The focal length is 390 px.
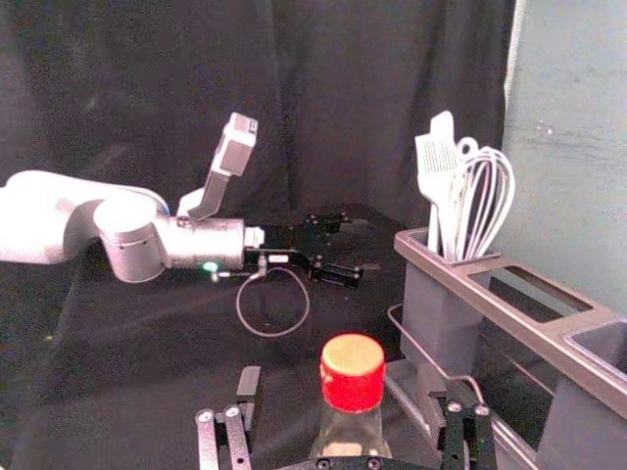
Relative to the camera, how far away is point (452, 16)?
80.1cm

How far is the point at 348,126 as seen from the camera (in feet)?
2.821

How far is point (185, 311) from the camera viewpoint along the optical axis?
1.681ft

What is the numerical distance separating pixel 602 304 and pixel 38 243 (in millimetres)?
916

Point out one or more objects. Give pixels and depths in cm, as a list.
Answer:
- red cap (353, 372): 16.7 cm

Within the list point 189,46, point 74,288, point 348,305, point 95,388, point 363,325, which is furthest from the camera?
point 189,46

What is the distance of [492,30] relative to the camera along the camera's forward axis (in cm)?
79.6

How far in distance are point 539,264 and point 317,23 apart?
699 millimetres

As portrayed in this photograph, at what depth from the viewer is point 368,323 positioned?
1.588 ft

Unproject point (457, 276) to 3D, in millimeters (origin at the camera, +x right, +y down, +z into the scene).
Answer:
(100, 28, 268)

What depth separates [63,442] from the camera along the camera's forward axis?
33.8 cm

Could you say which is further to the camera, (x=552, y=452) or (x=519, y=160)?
(x=519, y=160)

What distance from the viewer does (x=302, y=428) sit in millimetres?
349

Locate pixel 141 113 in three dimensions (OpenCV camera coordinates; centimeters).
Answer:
(-33.0, -23.7, 73.8)

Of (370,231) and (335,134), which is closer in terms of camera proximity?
(370,231)

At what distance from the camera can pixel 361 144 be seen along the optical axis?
2.905ft

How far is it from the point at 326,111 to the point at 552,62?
452 mm

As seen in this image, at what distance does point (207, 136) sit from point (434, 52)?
0.518m
